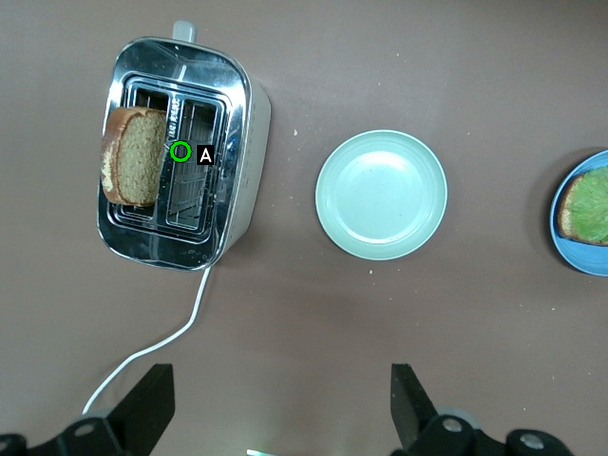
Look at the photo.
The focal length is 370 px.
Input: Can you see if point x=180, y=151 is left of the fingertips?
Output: Yes
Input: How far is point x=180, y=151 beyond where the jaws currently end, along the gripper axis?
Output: Estimated 25.6 centimetres.
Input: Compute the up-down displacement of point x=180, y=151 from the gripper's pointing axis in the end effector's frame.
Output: Moving 13.0 centimetres up aligns it.
